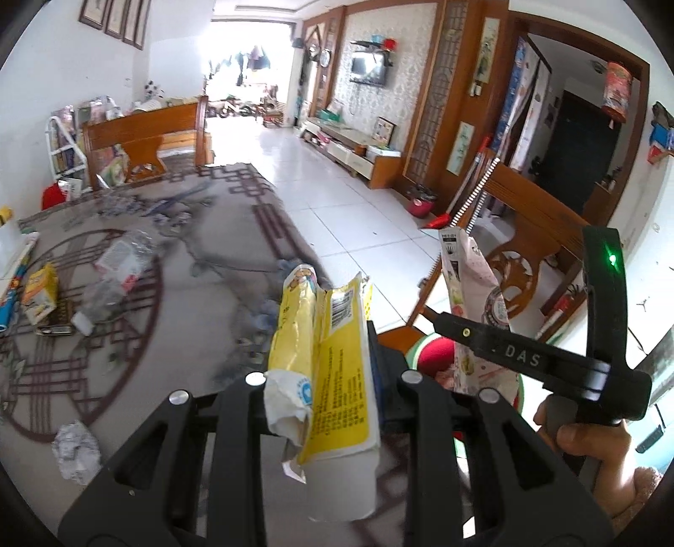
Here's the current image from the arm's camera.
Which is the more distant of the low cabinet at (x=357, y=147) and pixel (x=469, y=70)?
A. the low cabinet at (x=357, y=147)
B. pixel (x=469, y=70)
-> A
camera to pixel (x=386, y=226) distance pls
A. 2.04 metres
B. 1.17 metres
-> A
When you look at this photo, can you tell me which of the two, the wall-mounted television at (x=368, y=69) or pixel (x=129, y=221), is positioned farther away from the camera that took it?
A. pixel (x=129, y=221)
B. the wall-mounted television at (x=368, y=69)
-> B
